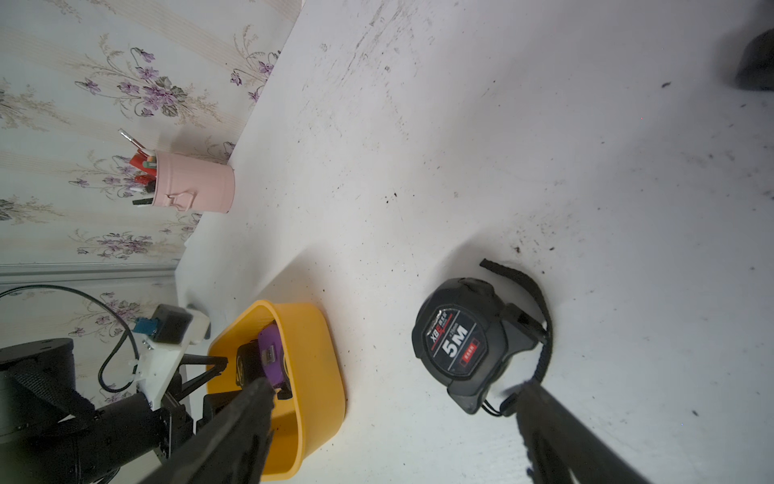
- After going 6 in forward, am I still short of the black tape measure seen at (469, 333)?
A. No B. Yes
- A
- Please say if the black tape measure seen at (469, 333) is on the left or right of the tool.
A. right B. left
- A
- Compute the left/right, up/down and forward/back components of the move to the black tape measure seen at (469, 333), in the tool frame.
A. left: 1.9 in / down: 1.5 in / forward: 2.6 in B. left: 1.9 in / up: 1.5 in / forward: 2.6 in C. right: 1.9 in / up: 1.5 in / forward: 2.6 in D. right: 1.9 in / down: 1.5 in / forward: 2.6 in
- D
